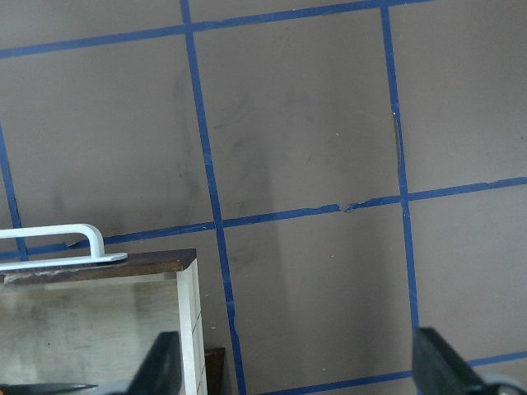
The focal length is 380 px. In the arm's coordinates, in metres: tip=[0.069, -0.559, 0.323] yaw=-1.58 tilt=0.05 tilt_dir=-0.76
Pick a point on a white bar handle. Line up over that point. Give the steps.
White bar handle: pixel (97, 255)
Spot straight below the gripper: (266, 229)
Gap right in the image ≈ -0.151 m
Gap up in the image ≈ 0.002 m
Image right, in the arm's axes = (cos(yaw), sin(yaw)) = (cos(-1.58), sin(-1.58)) = (-0.009, -1.000)
Image up, in the arm's axes = (-sin(yaw), cos(yaw)) = (1.000, -0.009)
Move = gap right * image right + gap up * image up = -0.151 * (-0.009, -1.000) + 0.002 * (1.000, -0.009) = (0.003, 0.151) m
New position = tip + move = (0.069, -0.559) + (0.003, 0.151) = (0.072, -0.408) m
Length of the move = sqrt(0.003^2 + 0.151^2) = 0.151 m
Lined up before moving (within 0.02 m)? 0.151 >= 0.02, so no
